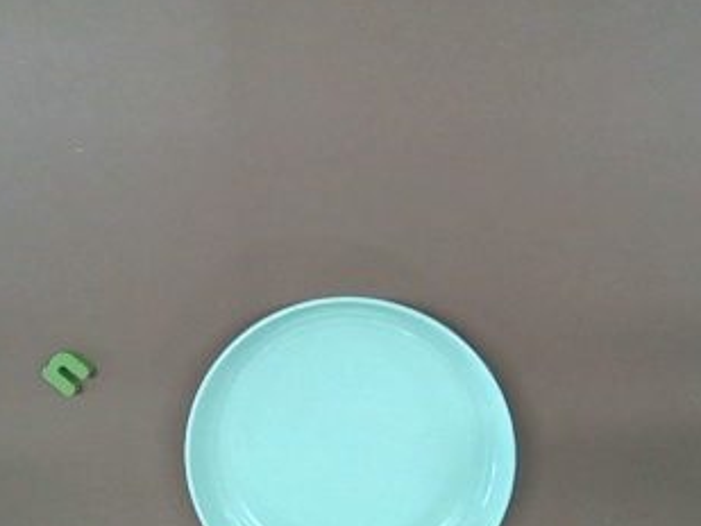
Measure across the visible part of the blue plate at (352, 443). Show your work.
True size ≈ 19.7 cm
Edge pixels: (187, 455), (513, 455)
Size in pixels = 513 - 187 = 326 px
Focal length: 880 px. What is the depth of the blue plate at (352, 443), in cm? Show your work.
Distance from the camera = focal length * true size / size in pixels = 880 * 19.7 / 326 = 53.2 cm
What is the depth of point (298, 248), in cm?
53.6
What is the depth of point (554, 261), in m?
0.53
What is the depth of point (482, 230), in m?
0.53
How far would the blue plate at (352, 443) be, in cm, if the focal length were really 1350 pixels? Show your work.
Distance from the camera = focal length * true size / size in pixels = 1350 * 19.7 / 326 = 81.6 cm
